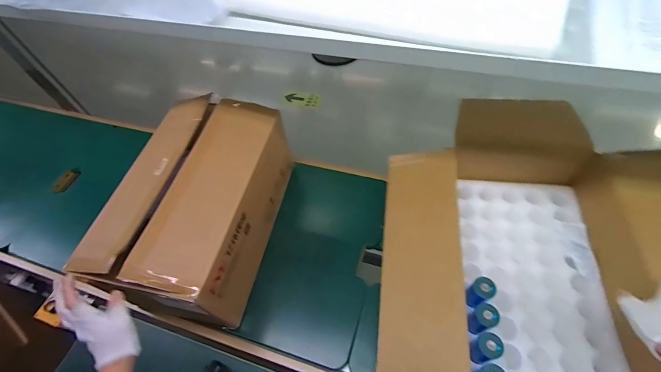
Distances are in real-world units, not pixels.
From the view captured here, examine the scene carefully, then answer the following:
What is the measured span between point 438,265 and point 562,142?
0.405 m

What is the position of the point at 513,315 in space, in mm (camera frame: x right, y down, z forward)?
(350, 248, 630)

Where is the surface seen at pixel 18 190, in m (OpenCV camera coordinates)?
(-1.280, 0.019, 1.350)

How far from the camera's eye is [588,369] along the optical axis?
562 mm

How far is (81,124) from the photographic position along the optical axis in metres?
1.443

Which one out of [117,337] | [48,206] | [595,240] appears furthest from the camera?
[48,206]

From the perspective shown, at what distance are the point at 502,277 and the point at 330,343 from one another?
423 millimetres

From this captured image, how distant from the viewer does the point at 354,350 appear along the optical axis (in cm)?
71.3

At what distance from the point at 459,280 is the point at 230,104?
2.053 feet

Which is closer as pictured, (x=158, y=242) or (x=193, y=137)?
(x=158, y=242)

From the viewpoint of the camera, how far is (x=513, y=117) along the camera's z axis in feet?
2.380

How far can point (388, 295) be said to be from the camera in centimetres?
58.8

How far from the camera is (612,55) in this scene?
0.368 meters

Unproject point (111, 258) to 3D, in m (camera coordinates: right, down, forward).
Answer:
(-0.387, 0.129, 0.583)

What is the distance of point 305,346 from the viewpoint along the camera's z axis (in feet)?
2.645

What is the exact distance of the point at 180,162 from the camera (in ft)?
2.326

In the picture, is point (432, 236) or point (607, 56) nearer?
point (607, 56)

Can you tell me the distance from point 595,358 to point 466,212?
336mm

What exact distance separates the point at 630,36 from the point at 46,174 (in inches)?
75.32

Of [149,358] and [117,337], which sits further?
[149,358]

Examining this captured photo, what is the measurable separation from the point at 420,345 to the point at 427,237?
0.181m

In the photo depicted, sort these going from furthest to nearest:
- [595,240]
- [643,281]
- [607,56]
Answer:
1. [595,240]
2. [643,281]
3. [607,56]

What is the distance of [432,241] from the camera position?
1.946 ft
